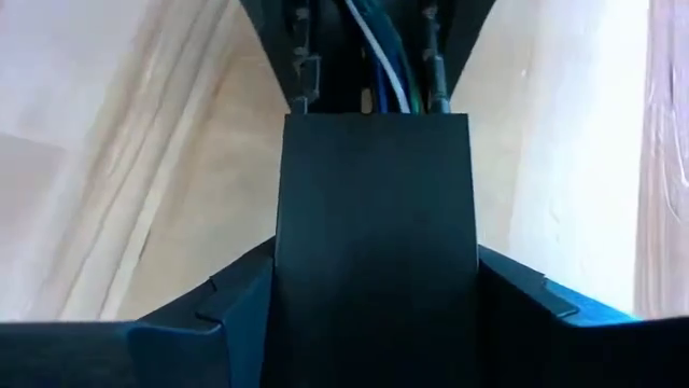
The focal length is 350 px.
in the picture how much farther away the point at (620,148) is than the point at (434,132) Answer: 44 mm
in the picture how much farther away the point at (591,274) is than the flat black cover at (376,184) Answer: 36 mm
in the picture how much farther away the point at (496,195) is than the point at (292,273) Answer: 51 mm
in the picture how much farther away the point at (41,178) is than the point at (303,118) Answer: 53 mm
